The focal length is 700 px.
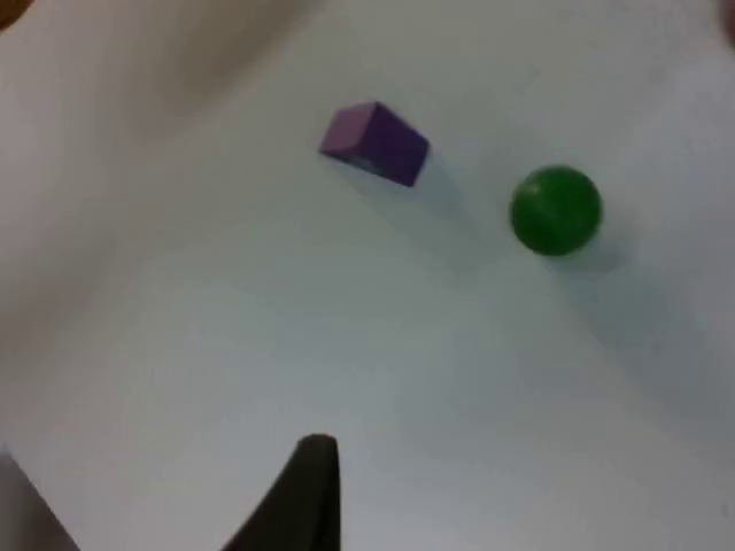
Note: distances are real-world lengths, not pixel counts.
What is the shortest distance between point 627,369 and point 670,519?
0.07 m

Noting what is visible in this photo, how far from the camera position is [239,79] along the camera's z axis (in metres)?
0.41

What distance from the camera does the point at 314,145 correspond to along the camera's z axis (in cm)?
40.0

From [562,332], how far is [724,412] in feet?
0.28

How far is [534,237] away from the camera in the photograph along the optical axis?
0.34 meters

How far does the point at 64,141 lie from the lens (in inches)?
16.31

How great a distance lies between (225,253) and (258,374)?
0.234ft

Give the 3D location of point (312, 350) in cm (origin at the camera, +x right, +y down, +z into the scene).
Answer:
(-2.8, 2.9, 36.9)

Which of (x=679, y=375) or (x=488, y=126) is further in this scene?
(x=488, y=126)

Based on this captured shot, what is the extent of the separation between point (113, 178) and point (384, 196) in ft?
0.52

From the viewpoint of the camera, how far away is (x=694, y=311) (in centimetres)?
35.9

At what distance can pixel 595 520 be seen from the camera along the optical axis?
0.34 metres

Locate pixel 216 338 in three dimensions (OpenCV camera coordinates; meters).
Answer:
(-0.080, 0.023, 0.375)

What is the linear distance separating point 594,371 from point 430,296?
0.09 m

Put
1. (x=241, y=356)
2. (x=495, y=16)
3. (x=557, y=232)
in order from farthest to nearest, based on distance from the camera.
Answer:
(x=495, y=16)
(x=241, y=356)
(x=557, y=232)

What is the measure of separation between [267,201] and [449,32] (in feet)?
0.48

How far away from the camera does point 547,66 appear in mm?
399

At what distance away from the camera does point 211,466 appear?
35.8 cm

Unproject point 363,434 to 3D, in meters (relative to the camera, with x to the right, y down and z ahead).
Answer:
(-0.001, 0.071, 0.357)

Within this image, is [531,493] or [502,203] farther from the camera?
[502,203]

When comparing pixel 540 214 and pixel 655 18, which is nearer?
pixel 540 214

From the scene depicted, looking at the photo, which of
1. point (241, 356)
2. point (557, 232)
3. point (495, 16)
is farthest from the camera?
point (495, 16)

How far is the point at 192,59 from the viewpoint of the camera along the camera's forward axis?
41.9cm
